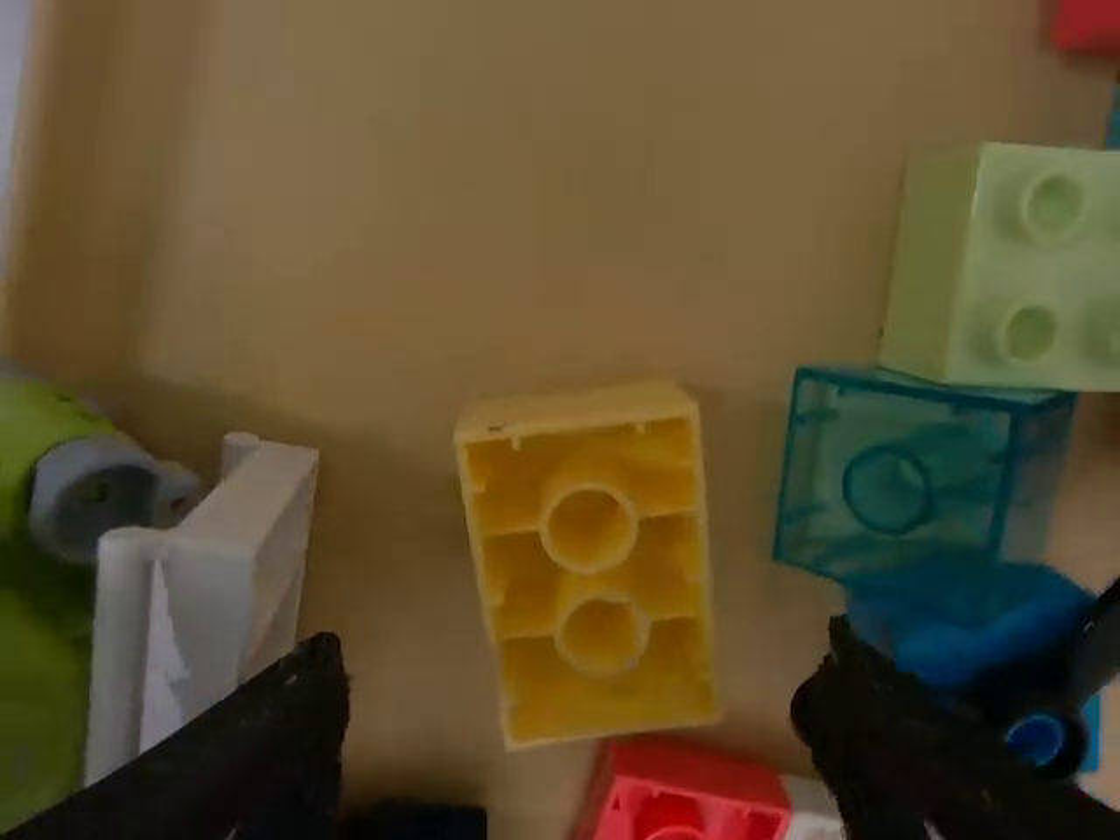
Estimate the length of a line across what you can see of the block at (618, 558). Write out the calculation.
True span: about 3.3 cm
Opposite edges: (476, 577), (705, 547)
Apparent span = sqrt((705 - 476)^2 + (577 - 547)^2) = 231 px
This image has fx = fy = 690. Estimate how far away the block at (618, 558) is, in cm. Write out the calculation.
Distance = focal length * true span / apparent span = 690 * 3.3 / 231 = 9.9 cm
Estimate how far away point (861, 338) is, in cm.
11.3
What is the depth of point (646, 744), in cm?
12.6
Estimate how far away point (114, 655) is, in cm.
7.5
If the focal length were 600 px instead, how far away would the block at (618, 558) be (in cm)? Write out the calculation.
Distance = focal length * true span / apparent span = 600 * 3.3 / 231 = 8.6 cm
